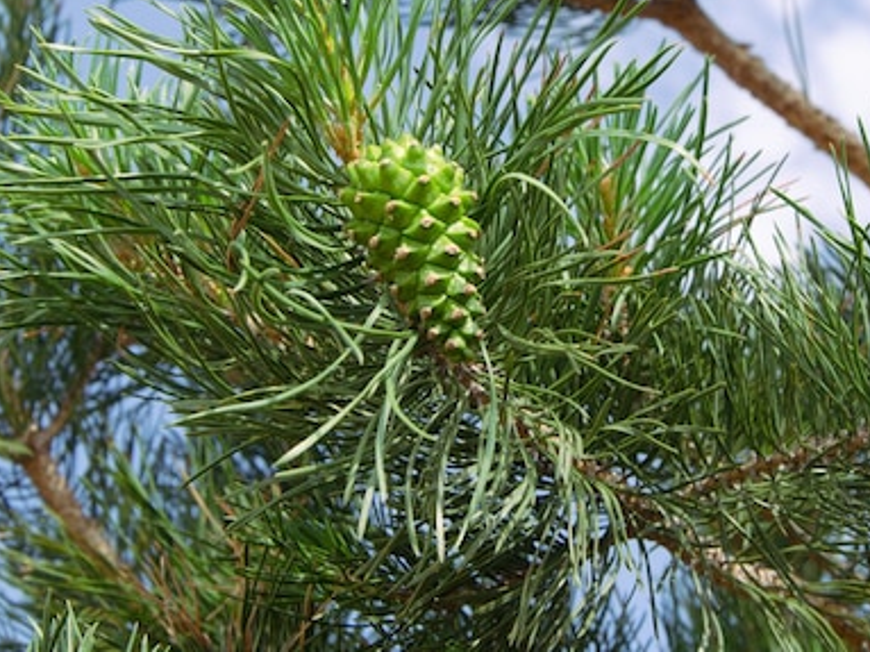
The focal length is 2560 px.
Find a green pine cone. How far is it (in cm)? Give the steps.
Pixel: (419, 237)
Edge pixels: (382, 144), (466, 355)
Span in the image = √((466 - 382)² + (355 - 144)²) = 227 px
True span ≈ 4.8 cm
Distance from the camera = focal length · true span / span in the image = 2560 · 4.8 / 227 = 54.1 cm
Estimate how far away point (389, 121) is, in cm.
55.1
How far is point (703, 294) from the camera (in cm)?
62.9
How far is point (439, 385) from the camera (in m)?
0.560
